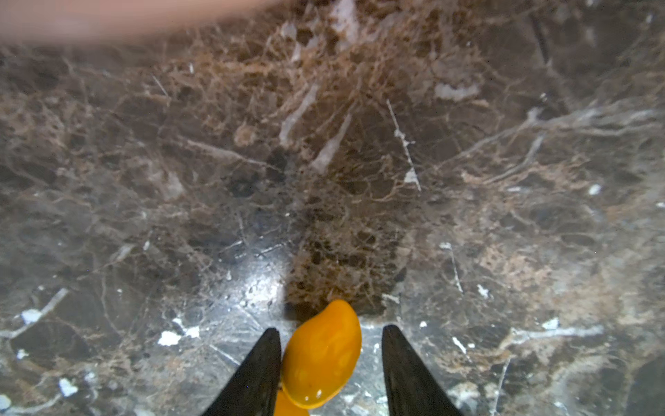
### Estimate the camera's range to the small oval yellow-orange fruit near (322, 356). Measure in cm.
9 cm

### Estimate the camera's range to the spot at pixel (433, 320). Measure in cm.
11 cm

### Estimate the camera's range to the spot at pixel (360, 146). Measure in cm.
9 cm

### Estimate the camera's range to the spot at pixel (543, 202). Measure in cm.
9 cm

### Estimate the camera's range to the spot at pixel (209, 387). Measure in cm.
12 cm

